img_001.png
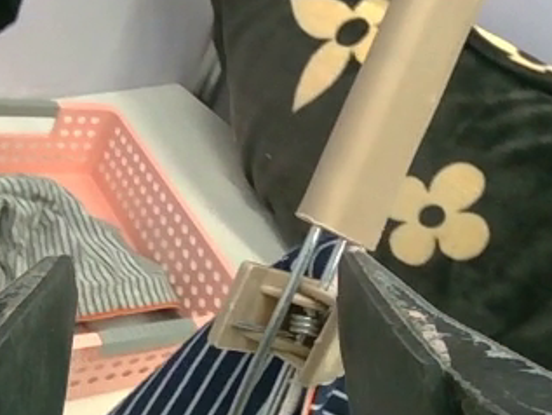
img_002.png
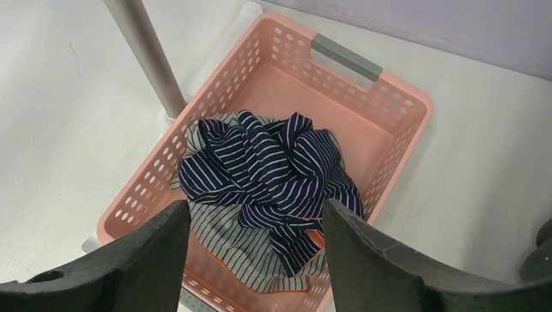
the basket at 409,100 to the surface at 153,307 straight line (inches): 14.0
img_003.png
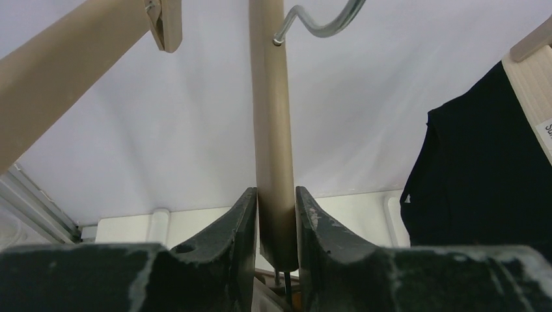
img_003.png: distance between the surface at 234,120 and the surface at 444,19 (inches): 11.1
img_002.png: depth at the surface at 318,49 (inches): 15.8
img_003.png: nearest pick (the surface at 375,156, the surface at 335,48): surface at 335,48
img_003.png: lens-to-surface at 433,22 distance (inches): 12.8
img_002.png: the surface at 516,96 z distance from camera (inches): 19.1
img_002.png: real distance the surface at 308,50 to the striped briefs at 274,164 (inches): 7.0
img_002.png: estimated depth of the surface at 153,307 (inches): 3.7
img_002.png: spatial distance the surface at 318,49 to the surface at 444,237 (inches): 10.0
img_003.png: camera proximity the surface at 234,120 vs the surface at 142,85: surface at 142,85
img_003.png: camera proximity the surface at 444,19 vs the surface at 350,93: surface at 444,19
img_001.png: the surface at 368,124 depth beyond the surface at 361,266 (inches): 0.9
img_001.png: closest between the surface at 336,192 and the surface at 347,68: surface at 336,192
